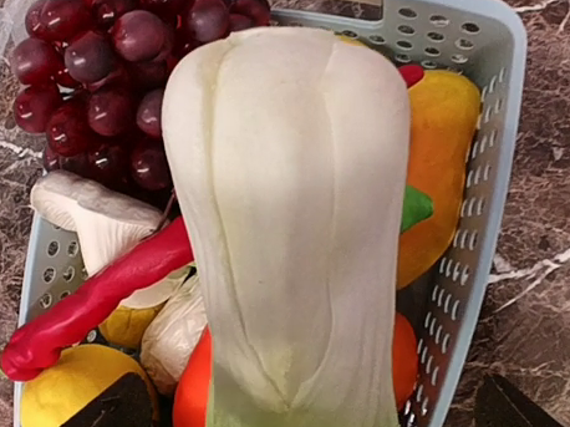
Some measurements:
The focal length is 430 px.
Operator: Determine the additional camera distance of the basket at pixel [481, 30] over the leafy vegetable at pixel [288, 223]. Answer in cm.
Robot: 8
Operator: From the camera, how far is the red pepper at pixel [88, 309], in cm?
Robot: 16
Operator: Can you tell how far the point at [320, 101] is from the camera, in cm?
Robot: 8
